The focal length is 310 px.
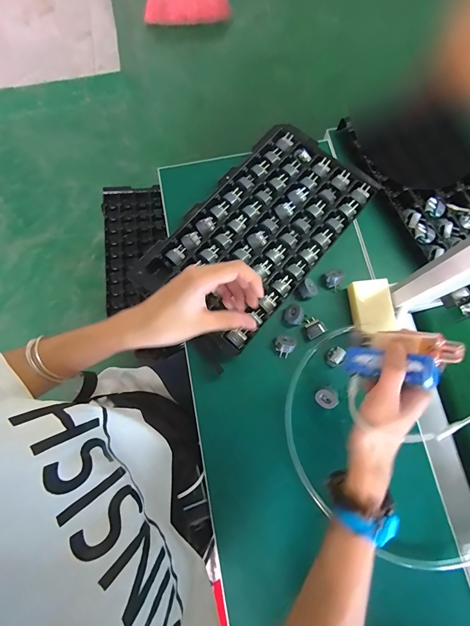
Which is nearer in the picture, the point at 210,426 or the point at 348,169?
the point at 210,426

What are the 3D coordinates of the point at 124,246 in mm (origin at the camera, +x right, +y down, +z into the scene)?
(-283, -170, 793)

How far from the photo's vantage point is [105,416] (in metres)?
0.31

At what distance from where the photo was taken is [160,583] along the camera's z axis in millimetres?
249

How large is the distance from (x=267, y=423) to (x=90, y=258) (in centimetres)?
118.8

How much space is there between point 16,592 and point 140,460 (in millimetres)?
160

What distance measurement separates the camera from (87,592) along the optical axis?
19.5cm

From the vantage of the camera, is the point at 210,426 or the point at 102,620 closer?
the point at 102,620

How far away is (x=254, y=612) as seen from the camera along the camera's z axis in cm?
35.8

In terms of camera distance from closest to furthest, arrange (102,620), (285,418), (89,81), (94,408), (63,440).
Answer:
(102,620) → (63,440) → (94,408) → (285,418) → (89,81)

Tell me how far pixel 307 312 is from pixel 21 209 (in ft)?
4.95

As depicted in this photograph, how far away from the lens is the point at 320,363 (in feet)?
1.44

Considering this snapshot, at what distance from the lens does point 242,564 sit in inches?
15.12

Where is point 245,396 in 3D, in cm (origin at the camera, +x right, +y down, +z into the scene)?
(1.4, 11.9, 44.1)

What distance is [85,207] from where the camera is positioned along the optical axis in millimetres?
1402

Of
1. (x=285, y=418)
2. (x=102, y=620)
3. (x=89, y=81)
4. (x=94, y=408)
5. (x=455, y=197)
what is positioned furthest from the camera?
(x=89, y=81)

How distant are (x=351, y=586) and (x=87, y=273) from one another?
52.56 inches

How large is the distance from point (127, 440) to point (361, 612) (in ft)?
0.89

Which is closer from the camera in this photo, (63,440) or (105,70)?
(63,440)

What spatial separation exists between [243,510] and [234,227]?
1.301ft

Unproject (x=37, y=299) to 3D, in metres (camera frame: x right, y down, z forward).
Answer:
(-0.849, -0.056, 1.324)

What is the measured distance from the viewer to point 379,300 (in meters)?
0.43

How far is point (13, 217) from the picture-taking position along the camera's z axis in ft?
4.60
